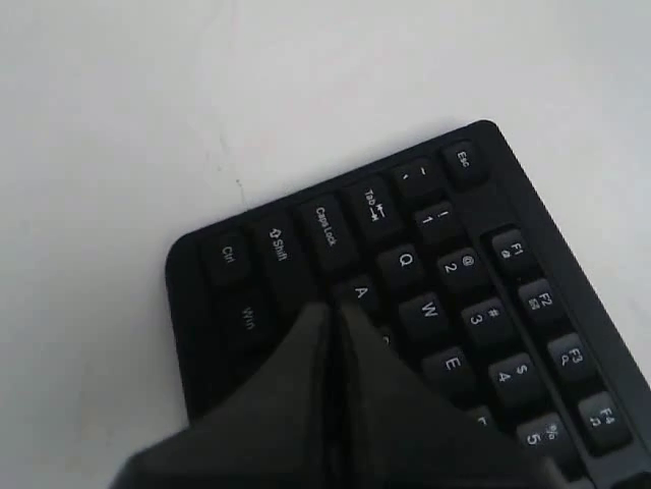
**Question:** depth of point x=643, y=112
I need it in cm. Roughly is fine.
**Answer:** 21 cm

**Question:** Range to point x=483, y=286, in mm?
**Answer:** 171 mm

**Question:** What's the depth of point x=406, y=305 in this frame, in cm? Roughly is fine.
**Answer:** 17 cm

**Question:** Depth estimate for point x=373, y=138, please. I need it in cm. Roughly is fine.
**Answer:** 22 cm

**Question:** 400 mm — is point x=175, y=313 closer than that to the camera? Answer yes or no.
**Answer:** yes

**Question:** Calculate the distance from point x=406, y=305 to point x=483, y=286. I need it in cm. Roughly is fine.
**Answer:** 3 cm

